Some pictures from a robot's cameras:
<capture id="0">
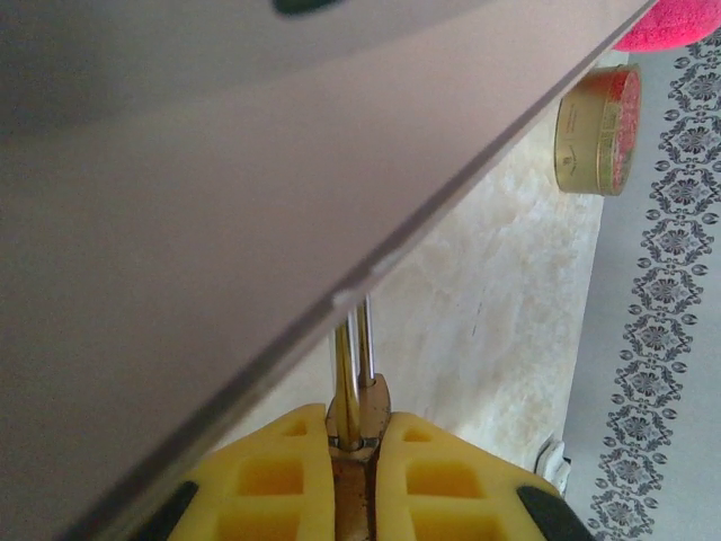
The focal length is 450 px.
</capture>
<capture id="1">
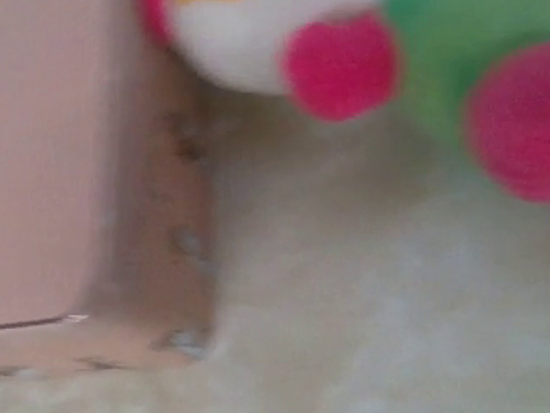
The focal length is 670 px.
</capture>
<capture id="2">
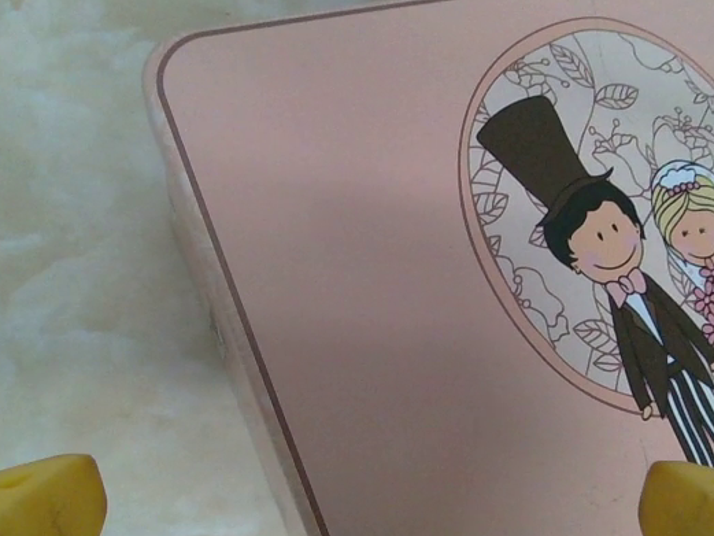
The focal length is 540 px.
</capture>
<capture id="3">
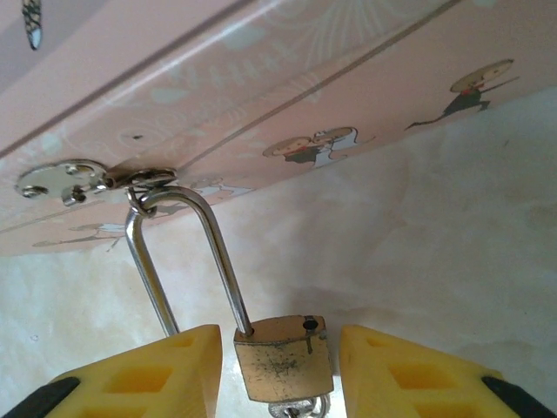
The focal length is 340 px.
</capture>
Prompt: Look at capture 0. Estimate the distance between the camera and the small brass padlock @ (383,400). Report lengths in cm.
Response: 9.0

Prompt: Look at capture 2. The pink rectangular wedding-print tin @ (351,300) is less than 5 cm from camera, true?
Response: no

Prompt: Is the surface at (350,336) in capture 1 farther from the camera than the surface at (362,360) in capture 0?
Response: yes

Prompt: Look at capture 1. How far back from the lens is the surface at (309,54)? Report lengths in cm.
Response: 20.8

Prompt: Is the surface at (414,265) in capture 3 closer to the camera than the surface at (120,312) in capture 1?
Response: yes

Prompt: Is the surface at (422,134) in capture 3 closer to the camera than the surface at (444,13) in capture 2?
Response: yes

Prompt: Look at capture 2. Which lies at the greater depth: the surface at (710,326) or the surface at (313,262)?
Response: surface at (710,326)

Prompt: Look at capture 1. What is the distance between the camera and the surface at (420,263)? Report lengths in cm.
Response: 25.1

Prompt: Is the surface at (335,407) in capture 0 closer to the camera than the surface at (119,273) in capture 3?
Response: yes

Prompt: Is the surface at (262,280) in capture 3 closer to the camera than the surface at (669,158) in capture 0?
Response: yes

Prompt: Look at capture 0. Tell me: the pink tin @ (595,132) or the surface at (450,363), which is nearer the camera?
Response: surface at (450,363)

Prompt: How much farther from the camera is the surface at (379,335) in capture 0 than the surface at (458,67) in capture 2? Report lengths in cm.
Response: 4.5

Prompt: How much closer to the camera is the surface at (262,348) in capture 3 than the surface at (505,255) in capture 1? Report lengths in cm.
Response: 13.6

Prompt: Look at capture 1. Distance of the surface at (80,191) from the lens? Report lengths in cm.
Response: 20.1

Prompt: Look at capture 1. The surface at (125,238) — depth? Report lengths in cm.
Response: 20.1

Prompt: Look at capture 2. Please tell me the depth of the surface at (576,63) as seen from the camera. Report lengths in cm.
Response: 15.7

